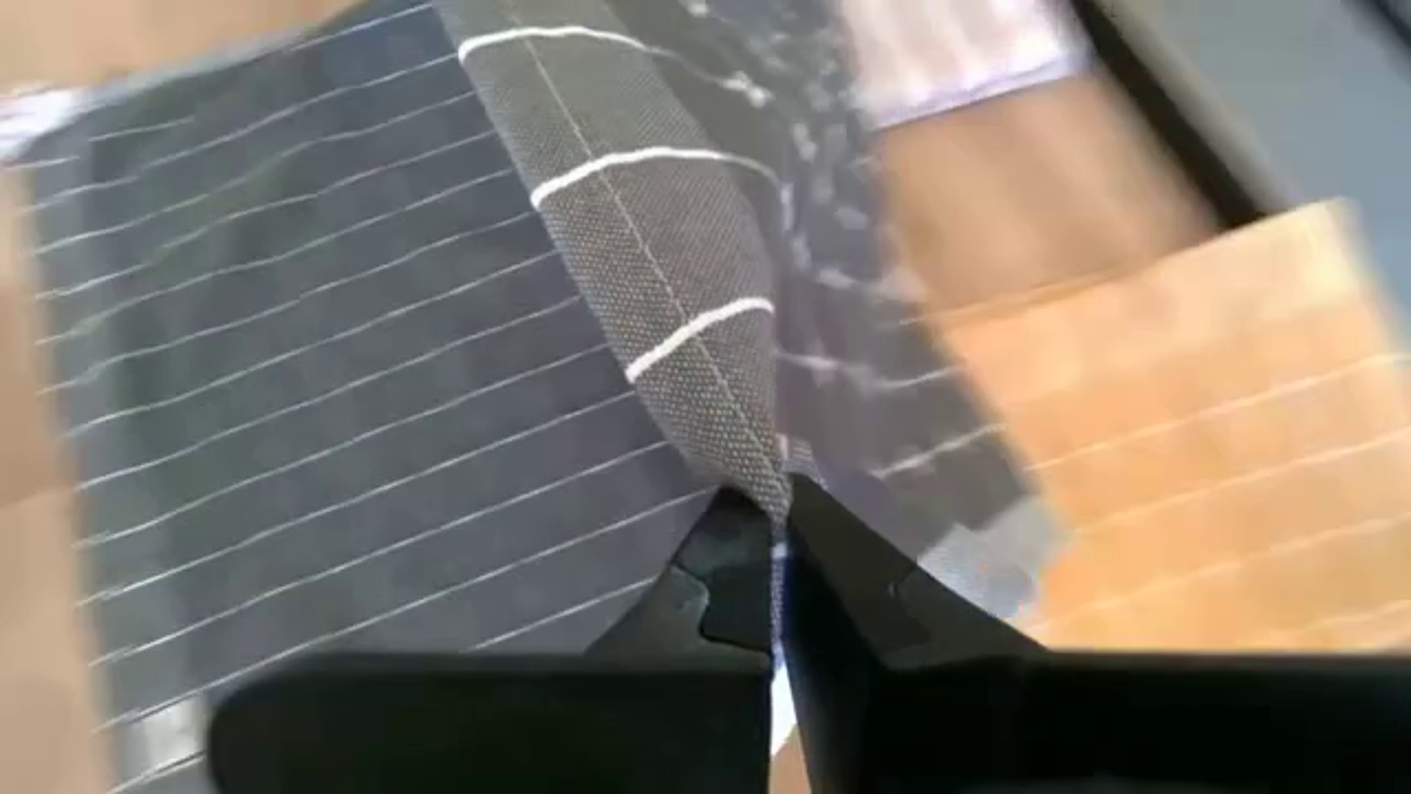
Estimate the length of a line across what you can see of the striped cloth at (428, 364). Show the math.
Physical span ≈ 44.7 cm
Edges: (72, 443), (879, 265)
Apparent span = √((879 − 72)² + (443 − 265)²) = 826 px
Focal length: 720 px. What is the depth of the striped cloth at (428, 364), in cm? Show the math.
Distance from the camera = focal length × physical span / apparent span = 720 × 44.7 / 826 = 39.0 cm
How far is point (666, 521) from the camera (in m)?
0.349
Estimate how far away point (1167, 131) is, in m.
0.398
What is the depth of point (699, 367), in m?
0.106
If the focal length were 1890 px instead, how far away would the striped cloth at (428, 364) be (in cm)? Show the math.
Distance from the camera = focal length × physical span / apparent span = 1890 × 44.7 / 826 = 102.3 cm
